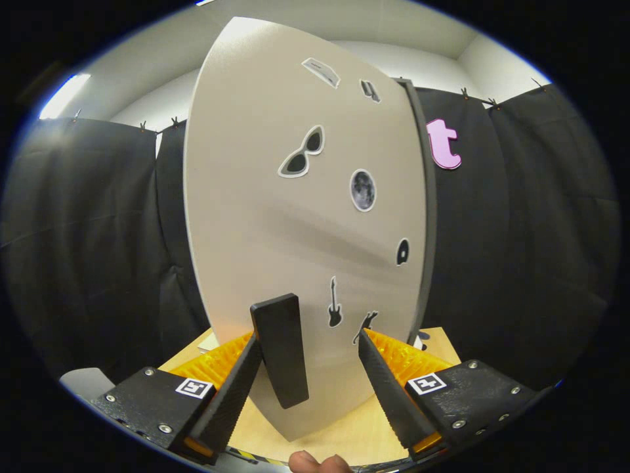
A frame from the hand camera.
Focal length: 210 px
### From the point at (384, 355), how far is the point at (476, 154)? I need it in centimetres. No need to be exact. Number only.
94

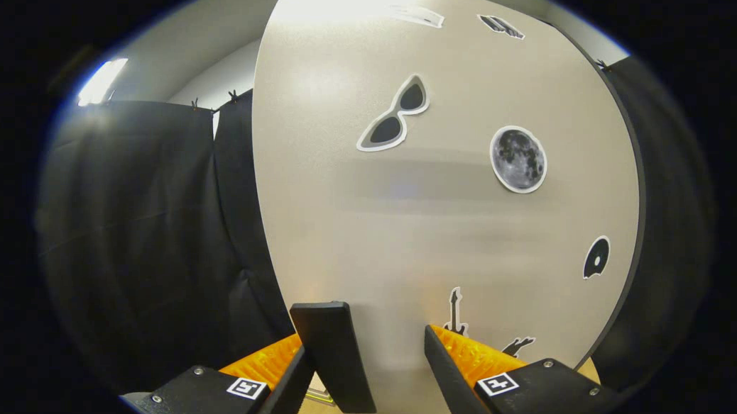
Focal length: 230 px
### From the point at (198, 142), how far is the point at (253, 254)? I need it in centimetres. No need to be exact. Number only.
63

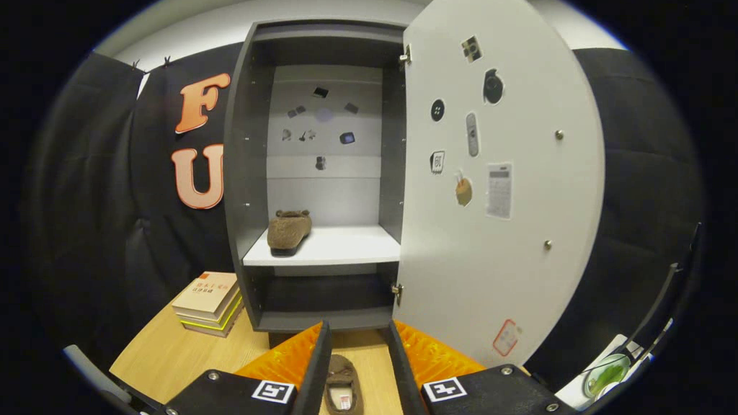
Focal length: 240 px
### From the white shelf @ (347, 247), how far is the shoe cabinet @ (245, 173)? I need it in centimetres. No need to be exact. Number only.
29

